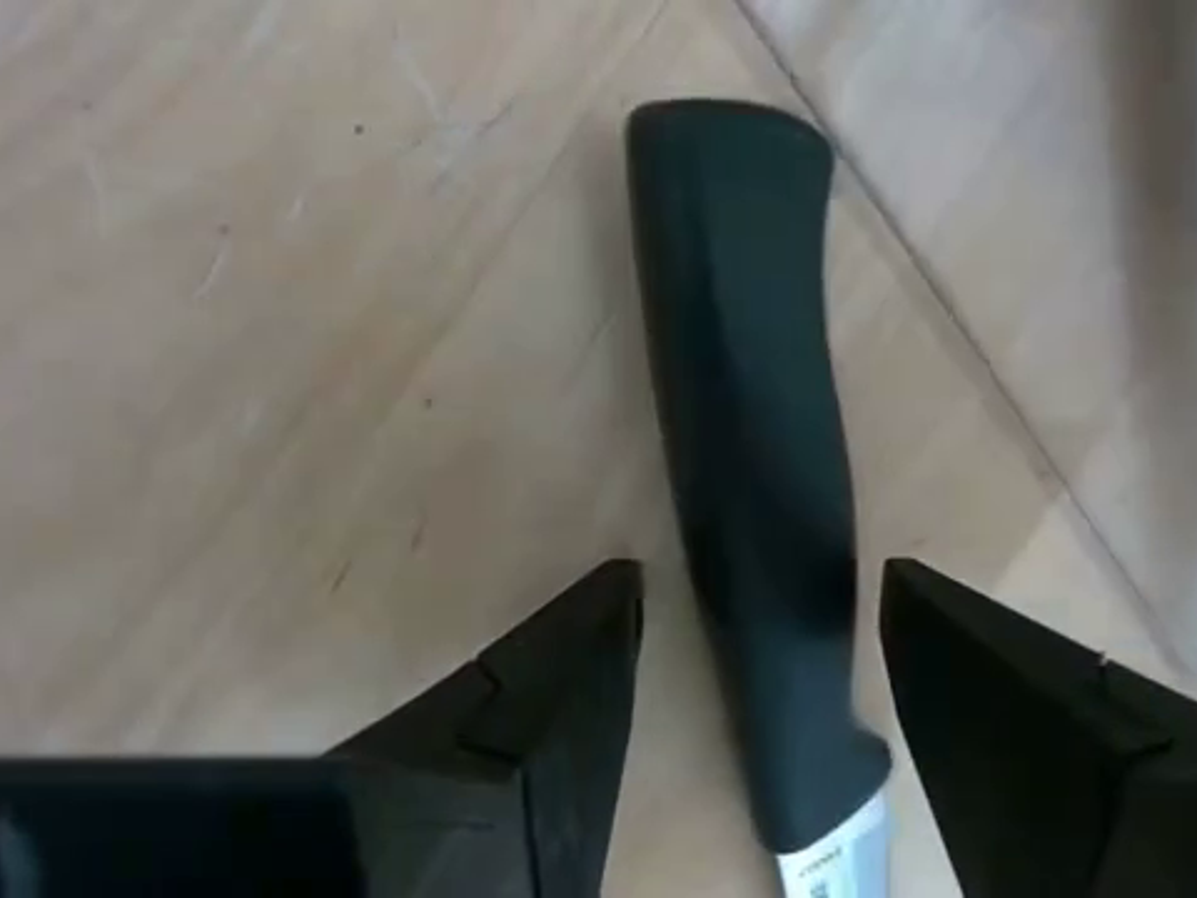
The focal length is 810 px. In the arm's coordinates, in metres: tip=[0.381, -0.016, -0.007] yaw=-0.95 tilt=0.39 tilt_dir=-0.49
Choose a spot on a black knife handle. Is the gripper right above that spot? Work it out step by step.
Black knife handle: at (731, 450)
Going straight down, the gripper lands at: (751, 588)
Gap right in the image ≈ -0.005 m
Gap up in the image ≈ 0.020 m
Image right, in the arm's axes = (cos(yaw), sin(yaw)) = (cos(-0.95), sin(-0.95)) = (0.582, -0.813)
Image up, in the arm's axes = (-sin(yaw), cos(yaw)) = (0.813, 0.582)
Move = gap right × image right + gap up × image up = -0.005 × (0.582, -0.813) + 0.020 × (0.813, 0.582) = (0.013, 0.016) m
Target = tip + move = (0.381, -0.016) + (0.013, 0.016) = (0.394, 0.000) m
Length of the move = √(0.013² + 0.016²) = 0.021 m
Lined up (within 0.02 m)? 0.021 ≥ 0.02, so no
